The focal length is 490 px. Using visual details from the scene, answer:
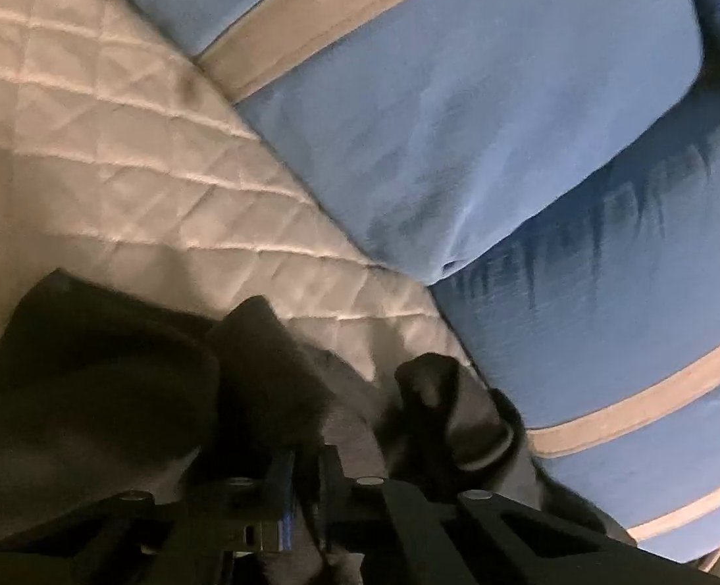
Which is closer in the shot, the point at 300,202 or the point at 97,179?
the point at 97,179

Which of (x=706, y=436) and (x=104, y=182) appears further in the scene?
(x=706, y=436)

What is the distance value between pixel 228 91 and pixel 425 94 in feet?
0.378

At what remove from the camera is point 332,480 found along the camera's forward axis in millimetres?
102

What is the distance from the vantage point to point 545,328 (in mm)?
333

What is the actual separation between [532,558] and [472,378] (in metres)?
0.210

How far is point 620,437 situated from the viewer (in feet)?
1.202

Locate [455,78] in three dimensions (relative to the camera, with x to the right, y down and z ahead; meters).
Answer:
(0.052, -0.114, 0.237)

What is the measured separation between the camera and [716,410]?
341mm

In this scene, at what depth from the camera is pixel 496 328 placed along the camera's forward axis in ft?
1.133

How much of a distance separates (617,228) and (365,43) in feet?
0.644

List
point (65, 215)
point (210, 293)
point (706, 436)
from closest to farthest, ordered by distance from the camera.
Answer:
point (65, 215), point (210, 293), point (706, 436)

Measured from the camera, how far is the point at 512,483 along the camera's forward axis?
0.254 m

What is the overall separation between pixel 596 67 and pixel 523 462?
0.237 metres

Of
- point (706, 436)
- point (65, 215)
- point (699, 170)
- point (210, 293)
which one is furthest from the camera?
point (706, 436)

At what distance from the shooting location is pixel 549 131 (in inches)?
10.16

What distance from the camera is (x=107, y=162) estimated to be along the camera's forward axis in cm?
20.8

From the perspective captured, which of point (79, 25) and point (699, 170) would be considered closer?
point (79, 25)

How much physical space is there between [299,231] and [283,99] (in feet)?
0.259

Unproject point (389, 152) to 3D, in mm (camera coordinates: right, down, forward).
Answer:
(18, -79, 267)

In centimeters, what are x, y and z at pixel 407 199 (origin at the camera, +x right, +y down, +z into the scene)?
(2.8, -5.5, 28.4)

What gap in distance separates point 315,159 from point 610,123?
186mm

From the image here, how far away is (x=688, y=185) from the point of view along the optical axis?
0.270 meters
